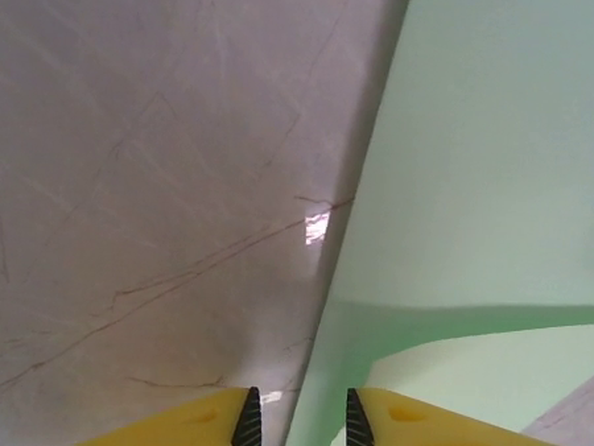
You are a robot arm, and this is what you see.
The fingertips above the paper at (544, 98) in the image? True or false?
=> False
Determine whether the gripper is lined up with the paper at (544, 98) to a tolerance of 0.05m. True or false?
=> False
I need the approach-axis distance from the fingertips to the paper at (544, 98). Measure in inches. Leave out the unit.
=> 1.1
